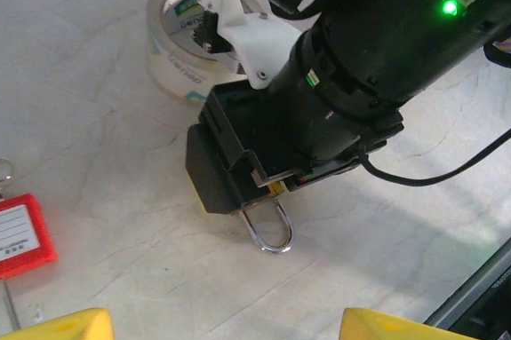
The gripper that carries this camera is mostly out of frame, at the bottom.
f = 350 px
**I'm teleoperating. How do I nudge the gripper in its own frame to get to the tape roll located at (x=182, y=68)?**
Left: 1.3 in, up: 1.7 in, forward: 8.5 in.

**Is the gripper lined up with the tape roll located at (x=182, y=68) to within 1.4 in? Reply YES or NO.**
NO.

